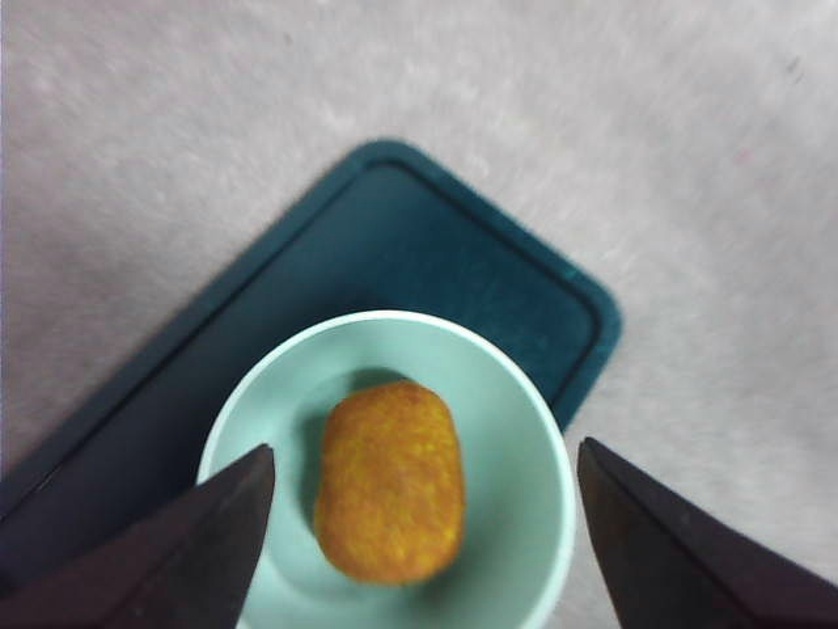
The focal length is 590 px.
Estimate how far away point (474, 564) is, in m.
0.23
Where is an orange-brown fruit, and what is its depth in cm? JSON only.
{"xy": [390, 498], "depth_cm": 19.9}
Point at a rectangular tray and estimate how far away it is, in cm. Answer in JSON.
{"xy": [388, 232], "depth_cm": 29.2}
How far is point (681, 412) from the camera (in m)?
0.29
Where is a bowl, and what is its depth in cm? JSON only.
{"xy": [504, 579], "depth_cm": 20.8}
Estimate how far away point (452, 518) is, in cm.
20.4
